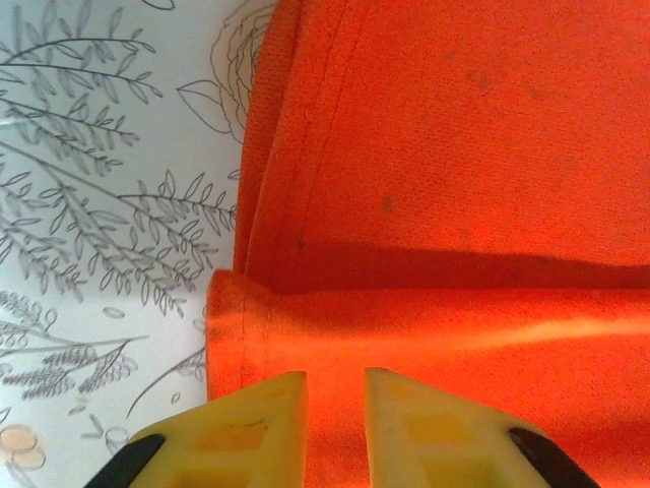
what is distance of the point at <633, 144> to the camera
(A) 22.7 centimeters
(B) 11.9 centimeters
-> B
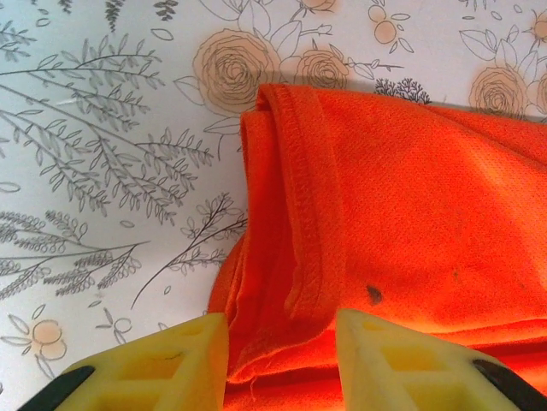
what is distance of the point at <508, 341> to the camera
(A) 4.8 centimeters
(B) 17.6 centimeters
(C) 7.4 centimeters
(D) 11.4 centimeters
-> B
